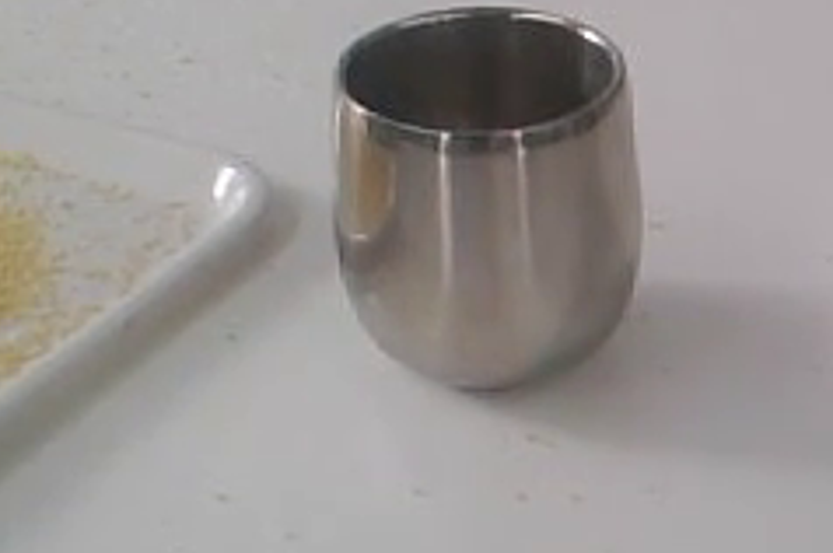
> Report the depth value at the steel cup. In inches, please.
16.5 in
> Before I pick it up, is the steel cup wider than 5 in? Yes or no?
No
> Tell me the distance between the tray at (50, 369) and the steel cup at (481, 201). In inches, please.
5.1 in
